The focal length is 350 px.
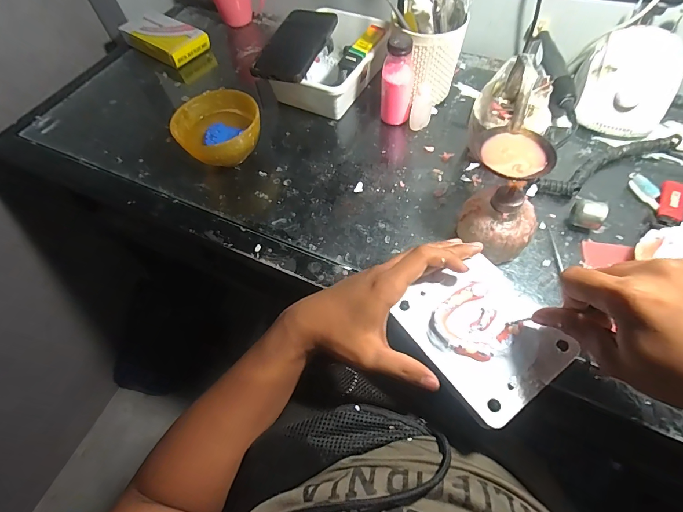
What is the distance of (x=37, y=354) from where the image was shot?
85.9 cm

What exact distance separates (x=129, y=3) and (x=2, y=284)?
24.67 inches

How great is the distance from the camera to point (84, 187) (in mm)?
692

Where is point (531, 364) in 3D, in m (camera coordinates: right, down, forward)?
(0.164, 0.093, 0.302)

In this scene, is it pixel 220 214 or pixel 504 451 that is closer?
pixel 504 451

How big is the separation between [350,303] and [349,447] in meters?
0.133

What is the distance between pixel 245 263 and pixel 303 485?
953 mm

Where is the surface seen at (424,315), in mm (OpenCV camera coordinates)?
(78, 56, 327)

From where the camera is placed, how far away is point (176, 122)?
443 mm

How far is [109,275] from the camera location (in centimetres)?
89.7

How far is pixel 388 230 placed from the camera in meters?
0.418

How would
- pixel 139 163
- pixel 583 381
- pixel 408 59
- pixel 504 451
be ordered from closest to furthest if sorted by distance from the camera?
pixel 583 381
pixel 504 451
pixel 408 59
pixel 139 163

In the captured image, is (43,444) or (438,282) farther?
(43,444)

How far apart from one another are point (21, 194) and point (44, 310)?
1.115ft

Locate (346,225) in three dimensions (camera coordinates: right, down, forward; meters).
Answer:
(0.006, -0.037, 0.424)

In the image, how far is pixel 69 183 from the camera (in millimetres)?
665

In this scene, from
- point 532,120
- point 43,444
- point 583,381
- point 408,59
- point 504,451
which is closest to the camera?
point 583,381

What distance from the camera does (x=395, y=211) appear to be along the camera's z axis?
430mm

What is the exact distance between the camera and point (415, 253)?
30.9 cm

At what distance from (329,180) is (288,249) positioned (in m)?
0.113

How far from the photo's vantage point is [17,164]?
0.575 m

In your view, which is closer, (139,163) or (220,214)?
(220,214)

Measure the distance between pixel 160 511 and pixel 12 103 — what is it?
0.665 m
